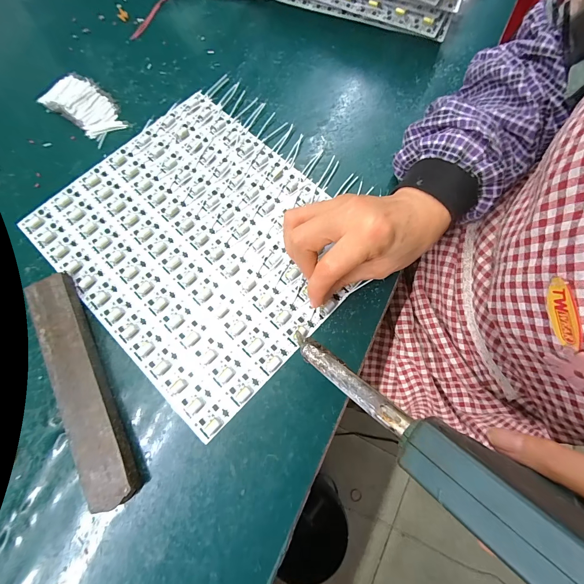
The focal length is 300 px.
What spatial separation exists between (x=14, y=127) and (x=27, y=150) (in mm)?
38

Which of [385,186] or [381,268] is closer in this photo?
[381,268]

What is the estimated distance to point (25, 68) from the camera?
37.0 centimetres

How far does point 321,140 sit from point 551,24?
0.208 m

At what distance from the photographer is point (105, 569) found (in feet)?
0.722

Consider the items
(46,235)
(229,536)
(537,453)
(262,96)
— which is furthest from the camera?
(262,96)

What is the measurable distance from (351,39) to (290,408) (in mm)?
436

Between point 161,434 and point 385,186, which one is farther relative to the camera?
point 385,186

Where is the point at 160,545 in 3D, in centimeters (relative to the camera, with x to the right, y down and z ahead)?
(-9.8, 19.0, 22.5)

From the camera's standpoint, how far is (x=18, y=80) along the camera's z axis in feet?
1.186

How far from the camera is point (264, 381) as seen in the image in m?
0.257

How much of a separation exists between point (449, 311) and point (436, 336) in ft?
0.101

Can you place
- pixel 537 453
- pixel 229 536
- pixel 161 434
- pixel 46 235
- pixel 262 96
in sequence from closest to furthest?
pixel 537 453 → pixel 229 536 → pixel 161 434 → pixel 46 235 → pixel 262 96

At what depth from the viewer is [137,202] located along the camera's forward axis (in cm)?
31.0

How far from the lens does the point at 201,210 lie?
305 mm

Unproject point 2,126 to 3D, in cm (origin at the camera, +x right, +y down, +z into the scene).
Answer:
(-32.9, -18.8, 34.0)

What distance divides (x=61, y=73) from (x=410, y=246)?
0.456 m

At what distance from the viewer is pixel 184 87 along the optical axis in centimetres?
35.8

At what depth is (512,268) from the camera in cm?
21.5

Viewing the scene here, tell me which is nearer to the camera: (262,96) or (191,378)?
(191,378)

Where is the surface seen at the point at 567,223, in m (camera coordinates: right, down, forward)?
(0.160, -0.040, 0.174)

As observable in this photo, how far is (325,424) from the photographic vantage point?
0.811 feet

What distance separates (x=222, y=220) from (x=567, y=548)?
0.303m
